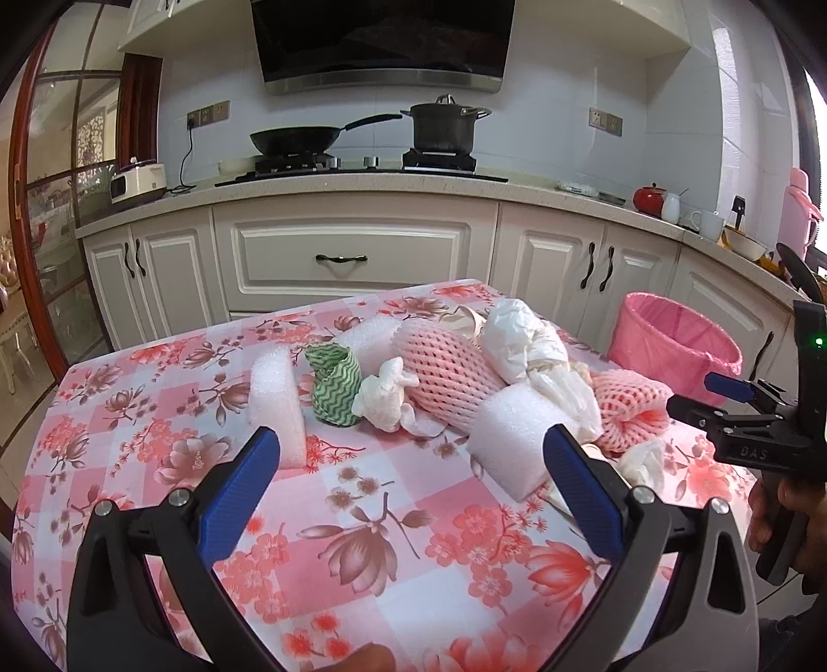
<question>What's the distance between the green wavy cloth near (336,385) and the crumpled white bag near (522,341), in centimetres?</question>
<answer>15.8 cm</answer>
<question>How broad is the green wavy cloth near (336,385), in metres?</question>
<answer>0.043 m</answer>
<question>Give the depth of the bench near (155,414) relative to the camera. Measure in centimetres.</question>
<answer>25.9 cm</answer>
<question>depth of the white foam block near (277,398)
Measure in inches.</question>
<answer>8.0 in</answer>
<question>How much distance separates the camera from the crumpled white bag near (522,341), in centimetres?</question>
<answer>24.8 cm</answer>
